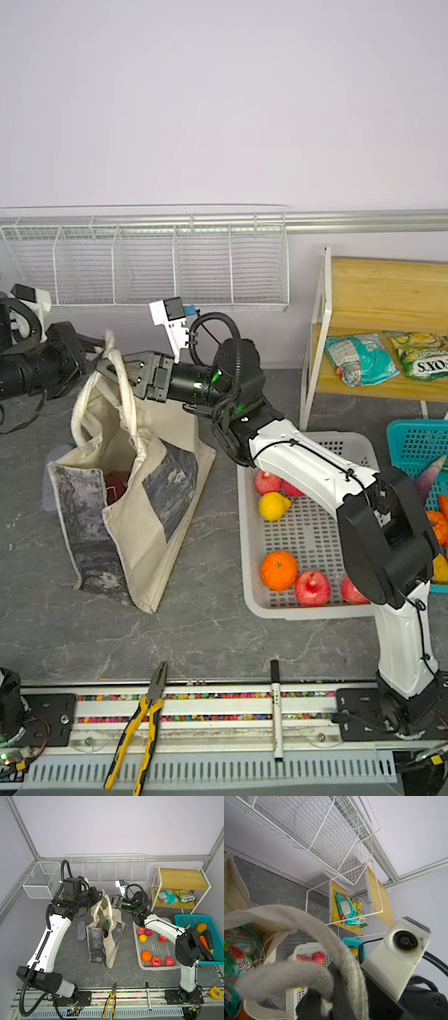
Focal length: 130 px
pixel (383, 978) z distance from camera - 14.1 cm.
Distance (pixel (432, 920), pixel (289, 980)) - 80.4 cm.
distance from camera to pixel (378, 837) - 49.6 cm.
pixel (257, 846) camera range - 44.1 cm.
